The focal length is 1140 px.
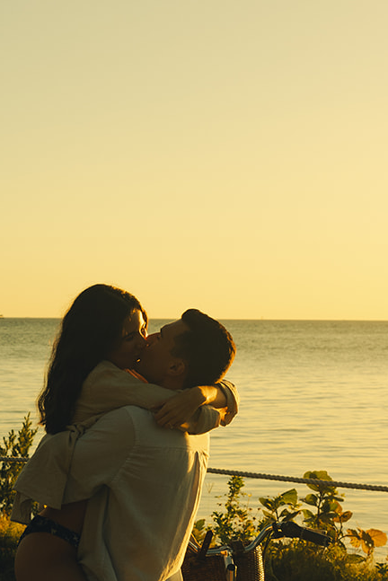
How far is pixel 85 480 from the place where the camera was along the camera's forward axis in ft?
10.7

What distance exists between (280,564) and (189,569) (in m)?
4.10

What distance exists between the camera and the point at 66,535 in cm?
331

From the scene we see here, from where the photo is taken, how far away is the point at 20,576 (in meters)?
3.33

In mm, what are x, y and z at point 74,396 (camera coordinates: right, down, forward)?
(-350, 313, 3344)

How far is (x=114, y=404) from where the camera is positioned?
3330 mm

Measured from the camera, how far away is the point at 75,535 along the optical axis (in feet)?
10.9

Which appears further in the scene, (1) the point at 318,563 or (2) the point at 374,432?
(2) the point at 374,432

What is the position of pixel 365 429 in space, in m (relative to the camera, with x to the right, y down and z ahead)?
(4.70, 3.87, 31.99)

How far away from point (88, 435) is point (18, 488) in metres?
0.26

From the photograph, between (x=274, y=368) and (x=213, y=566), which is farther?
(x=274, y=368)

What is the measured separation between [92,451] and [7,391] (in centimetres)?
3843

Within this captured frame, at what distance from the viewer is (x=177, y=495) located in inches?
134

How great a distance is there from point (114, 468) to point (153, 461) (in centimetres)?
12

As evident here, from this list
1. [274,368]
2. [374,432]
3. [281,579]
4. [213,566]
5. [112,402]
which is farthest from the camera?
[274,368]

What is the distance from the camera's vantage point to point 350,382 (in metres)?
55.0

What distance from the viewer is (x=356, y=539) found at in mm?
9448

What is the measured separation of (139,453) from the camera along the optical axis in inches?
130

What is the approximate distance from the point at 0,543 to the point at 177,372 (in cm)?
622

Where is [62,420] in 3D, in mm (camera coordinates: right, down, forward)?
(-387, 385, 3342)

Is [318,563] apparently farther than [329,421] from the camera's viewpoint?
No

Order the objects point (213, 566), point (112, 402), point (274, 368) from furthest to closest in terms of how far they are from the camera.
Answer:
point (274, 368) > point (213, 566) > point (112, 402)

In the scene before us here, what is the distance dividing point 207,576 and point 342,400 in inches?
1528
